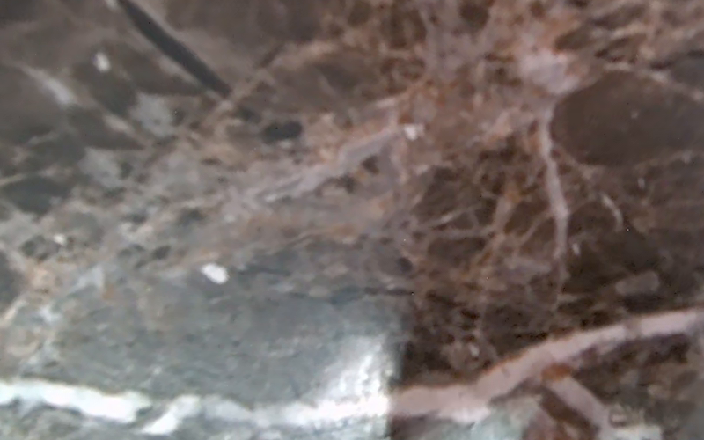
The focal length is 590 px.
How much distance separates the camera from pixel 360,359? That's 3.7 in.
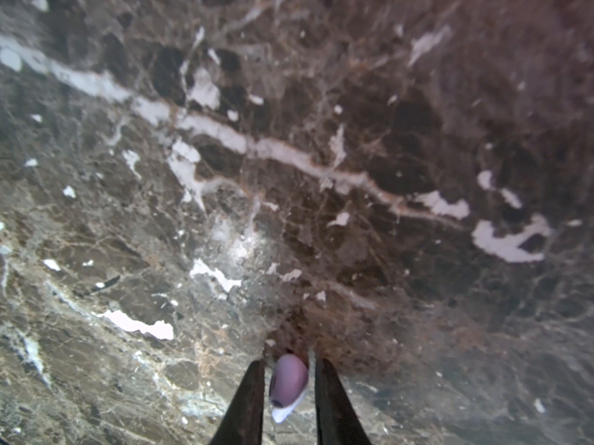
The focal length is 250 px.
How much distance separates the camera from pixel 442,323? That's 3.4 in.
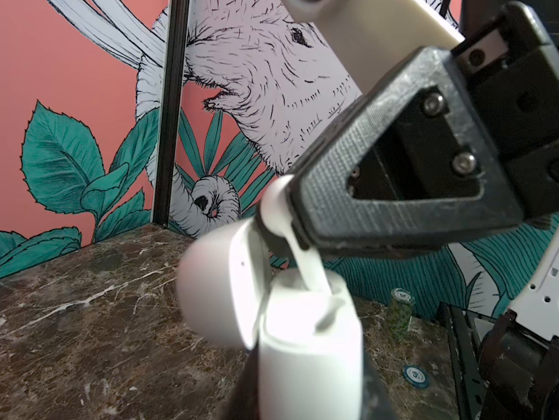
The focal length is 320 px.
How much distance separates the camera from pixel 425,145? That's 4.2 in.
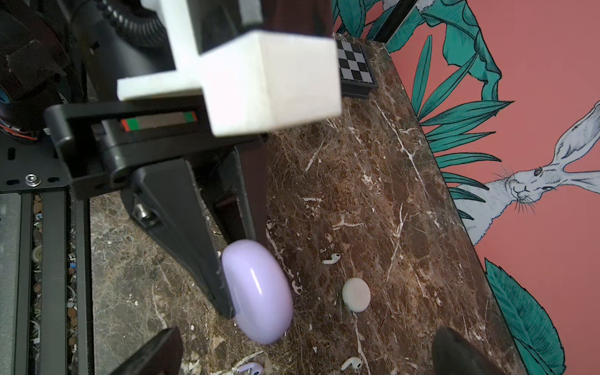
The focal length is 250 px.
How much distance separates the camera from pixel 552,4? That's 18.6 in.
